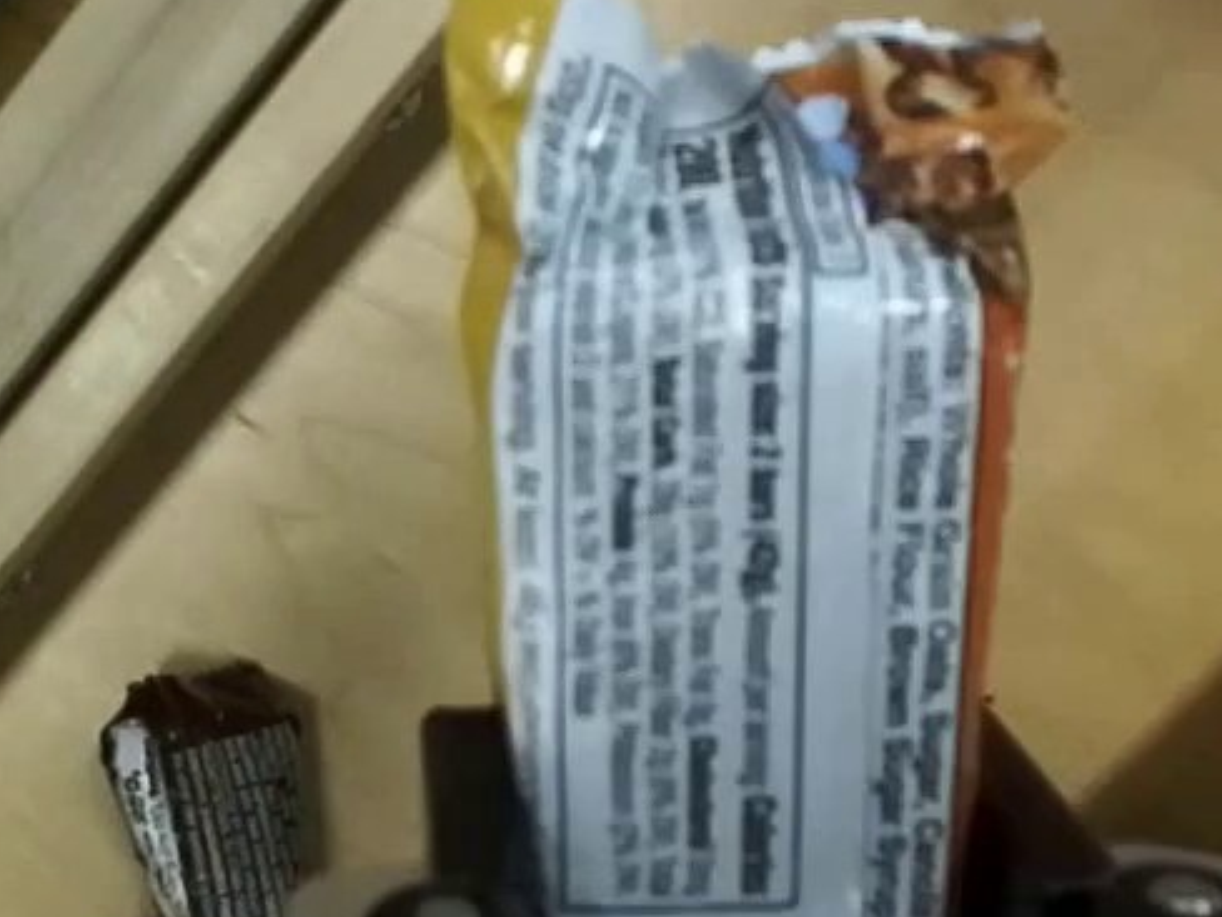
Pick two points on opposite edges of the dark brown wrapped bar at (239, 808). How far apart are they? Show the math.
Actual span ≈ 3.9 cm
Edges: (118, 808), (319, 808)
Span in the image = 319 - 118 = 201 px
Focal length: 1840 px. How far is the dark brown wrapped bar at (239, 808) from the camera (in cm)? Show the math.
Depth = focal length × actual span / span in the image = 1840 × 3.9 / 201 = 35.7 cm
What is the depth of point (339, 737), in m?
0.35
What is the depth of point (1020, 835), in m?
0.14
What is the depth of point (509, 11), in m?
0.15
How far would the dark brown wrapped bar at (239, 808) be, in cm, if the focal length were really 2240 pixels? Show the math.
Depth = focal length × actual span / span in the image = 2240 × 3.9 / 201 = 43.5 cm
